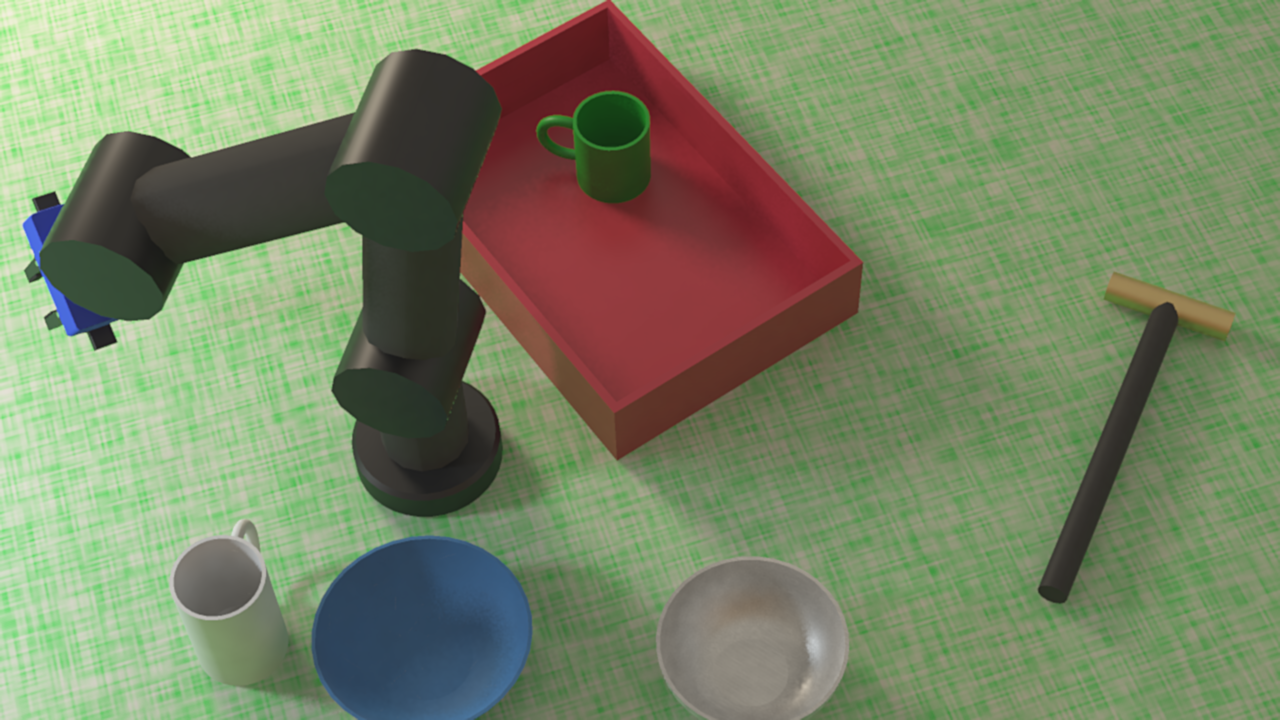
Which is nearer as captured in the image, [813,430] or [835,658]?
[835,658]

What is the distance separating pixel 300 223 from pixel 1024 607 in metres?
0.667

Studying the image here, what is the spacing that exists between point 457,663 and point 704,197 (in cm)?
51.2

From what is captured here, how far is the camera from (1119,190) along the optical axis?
2.040 m

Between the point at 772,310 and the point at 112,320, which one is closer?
the point at 112,320

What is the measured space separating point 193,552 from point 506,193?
495 millimetres

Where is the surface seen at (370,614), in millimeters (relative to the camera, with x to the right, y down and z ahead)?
(-217, 205, 1796)

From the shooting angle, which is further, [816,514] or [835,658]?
[816,514]

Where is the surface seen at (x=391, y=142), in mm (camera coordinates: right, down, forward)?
(-166, -145, 1491)

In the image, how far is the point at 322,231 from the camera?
2.033 m

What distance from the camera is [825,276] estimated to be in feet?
6.233

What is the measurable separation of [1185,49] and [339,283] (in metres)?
0.834

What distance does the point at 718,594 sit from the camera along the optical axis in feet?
5.852

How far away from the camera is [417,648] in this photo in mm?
1790

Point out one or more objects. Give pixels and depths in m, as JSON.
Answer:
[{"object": "hammer", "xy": [1125, 415], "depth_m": 1.873}, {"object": "bowl", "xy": [752, 642], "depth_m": 1.786}]

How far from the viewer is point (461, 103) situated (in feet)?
4.996

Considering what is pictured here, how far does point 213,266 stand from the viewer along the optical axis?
201.4cm

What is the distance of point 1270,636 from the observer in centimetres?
178.4
